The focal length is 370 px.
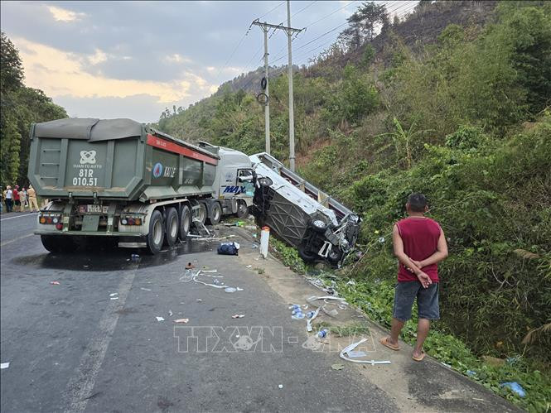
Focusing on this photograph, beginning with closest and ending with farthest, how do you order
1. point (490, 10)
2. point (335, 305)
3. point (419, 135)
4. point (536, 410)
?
point (536, 410)
point (335, 305)
point (419, 135)
point (490, 10)

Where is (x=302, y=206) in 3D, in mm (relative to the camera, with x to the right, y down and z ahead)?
(703, 0, 9766)

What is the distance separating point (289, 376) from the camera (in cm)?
309

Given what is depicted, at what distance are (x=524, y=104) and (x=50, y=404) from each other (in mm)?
11186

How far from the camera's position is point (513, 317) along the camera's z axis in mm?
4547

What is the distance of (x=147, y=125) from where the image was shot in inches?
256

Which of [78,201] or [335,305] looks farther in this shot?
[78,201]

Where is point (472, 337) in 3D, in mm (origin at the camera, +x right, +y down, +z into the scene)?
(2574, 1709, 4805)

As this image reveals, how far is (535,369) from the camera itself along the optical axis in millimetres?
3965

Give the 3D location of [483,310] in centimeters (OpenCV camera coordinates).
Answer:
(270, 136, 479)

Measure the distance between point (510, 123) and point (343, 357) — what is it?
8670 mm

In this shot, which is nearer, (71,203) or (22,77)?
(22,77)

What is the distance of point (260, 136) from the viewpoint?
1019 inches

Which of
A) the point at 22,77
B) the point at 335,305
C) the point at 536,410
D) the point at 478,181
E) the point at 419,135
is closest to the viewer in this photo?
the point at 22,77

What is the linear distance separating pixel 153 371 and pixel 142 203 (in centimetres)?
447

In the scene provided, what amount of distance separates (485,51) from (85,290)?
10.7 m

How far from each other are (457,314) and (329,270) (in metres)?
4.16

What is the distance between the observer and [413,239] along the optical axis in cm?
345

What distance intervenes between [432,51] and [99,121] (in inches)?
592

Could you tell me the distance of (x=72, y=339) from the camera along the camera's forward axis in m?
3.39

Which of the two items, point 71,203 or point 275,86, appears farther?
point 275,86

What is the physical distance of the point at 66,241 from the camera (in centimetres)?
693

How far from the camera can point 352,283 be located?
6.95 meters
